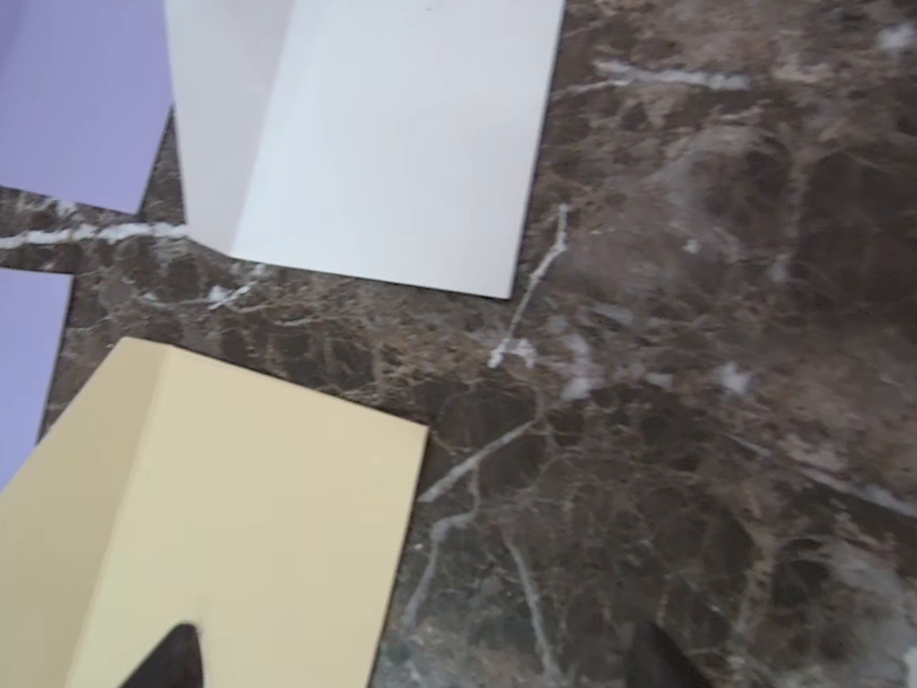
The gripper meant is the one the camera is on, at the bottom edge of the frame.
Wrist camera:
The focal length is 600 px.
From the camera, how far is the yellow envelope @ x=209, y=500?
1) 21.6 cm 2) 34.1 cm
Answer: 1) 21.6 cm
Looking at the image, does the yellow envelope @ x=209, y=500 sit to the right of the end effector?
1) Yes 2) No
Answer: 2) No
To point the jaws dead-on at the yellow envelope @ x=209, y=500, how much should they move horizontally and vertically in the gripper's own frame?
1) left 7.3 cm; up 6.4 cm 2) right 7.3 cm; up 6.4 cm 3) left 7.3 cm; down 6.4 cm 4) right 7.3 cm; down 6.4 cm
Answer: 3) left 7.3 cm; down 6.4 cm
